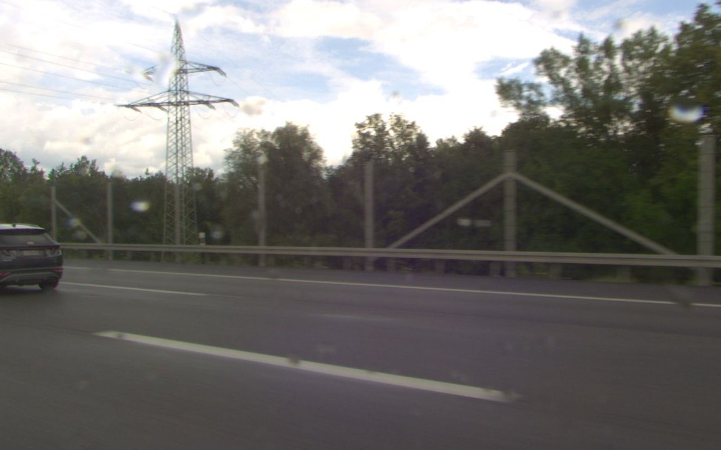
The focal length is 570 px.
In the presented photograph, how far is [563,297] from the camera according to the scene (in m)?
12.2

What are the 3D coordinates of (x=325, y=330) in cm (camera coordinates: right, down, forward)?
(-52, 150, 842)

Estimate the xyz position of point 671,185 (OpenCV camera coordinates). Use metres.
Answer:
(19.68, -2.40, 34.95)

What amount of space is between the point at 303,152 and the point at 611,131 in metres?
27.5

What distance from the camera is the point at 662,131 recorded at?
122 feet

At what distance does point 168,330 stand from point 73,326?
1622 millimetres

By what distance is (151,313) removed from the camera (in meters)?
10.1

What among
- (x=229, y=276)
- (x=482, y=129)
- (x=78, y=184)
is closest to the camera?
(x=229, y=276)

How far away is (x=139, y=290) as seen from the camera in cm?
1398

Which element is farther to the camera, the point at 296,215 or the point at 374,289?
the point at 296,215

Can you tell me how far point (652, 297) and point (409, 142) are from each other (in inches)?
1635

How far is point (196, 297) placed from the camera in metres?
12.5

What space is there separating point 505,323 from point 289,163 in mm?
45698

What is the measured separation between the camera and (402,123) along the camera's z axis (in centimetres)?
5451

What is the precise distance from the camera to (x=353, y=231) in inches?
2025

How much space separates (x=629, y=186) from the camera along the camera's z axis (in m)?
35.6

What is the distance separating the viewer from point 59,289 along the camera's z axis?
47.2 ft

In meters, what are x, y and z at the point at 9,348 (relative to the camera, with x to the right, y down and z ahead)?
(-4.41, 1.49, 7.40)

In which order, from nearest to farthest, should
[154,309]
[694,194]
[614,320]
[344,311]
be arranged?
[614,320], [344,311], [154,309], [694,194]

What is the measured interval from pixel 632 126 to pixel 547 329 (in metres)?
38.7

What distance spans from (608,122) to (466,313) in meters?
37.8

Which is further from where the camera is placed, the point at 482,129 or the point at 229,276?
the point at 482,129

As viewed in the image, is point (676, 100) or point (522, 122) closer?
point (676, 100)
